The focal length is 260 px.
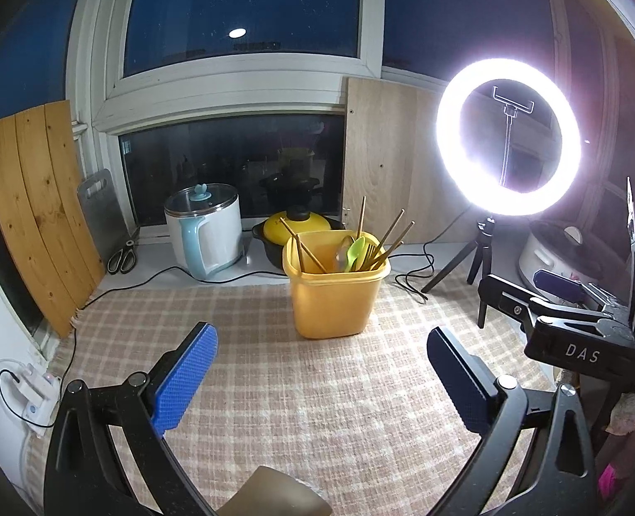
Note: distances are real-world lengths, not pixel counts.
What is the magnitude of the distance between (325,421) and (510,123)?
0.517m

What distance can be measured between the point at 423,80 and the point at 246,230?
2.130ft

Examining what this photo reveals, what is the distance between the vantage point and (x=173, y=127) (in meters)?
0.521

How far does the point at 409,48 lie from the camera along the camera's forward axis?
47.2cm

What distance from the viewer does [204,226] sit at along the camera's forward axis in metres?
0.459

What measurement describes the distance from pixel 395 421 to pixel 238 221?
0.482 m

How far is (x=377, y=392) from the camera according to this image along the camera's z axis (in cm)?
32.6

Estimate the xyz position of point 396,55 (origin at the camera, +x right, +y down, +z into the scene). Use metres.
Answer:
(0.203, -0.521, 0.484)

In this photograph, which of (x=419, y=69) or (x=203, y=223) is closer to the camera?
(x=203, y=223)

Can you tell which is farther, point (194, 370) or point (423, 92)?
point (423, 92)

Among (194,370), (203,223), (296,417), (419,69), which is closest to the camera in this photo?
(194,370)

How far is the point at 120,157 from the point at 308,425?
2.506 feet

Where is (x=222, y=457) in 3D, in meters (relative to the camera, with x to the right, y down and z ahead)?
(-0.118, 0.248, 0.230)

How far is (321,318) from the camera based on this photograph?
1.218 ft

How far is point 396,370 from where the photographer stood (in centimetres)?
35.7

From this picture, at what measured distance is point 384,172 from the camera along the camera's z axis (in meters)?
0.575

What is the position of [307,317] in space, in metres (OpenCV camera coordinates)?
(-0.015, 0.089, 0.373)

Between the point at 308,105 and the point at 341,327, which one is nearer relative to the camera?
the point at 341,327

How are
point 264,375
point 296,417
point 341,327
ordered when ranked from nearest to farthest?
point 296,417, point 264,375, point 341,327

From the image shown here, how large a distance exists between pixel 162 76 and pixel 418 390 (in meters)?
0.800

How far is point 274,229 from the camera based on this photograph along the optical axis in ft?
1.702

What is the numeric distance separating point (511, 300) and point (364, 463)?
263 mm

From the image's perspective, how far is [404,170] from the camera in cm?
57.7
